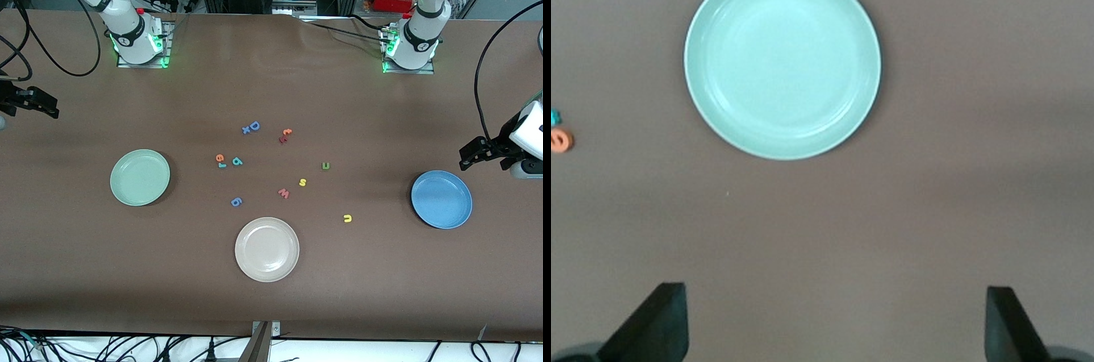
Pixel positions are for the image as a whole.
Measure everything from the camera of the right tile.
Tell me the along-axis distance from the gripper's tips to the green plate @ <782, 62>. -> Approximately 15.1in.
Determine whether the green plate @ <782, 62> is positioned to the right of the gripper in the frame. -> No.
